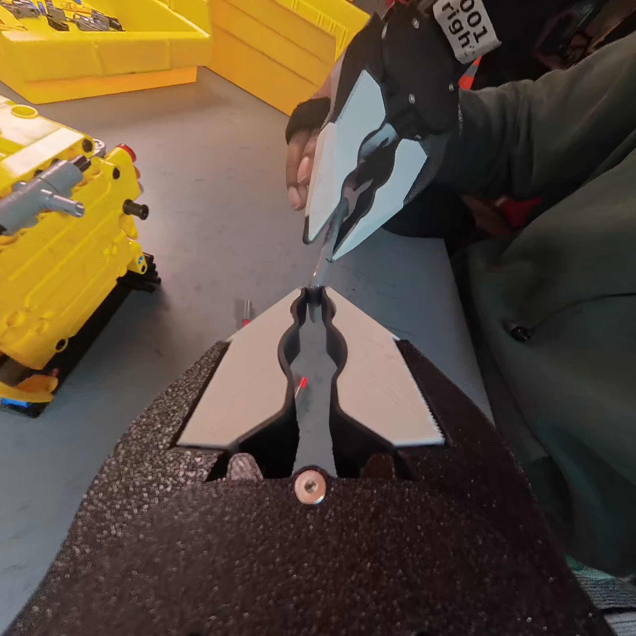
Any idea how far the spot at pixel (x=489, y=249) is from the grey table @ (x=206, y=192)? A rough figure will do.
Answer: 312 mm
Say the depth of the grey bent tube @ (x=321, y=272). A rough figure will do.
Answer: 144 mm
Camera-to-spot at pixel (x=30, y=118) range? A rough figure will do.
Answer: 95 mm
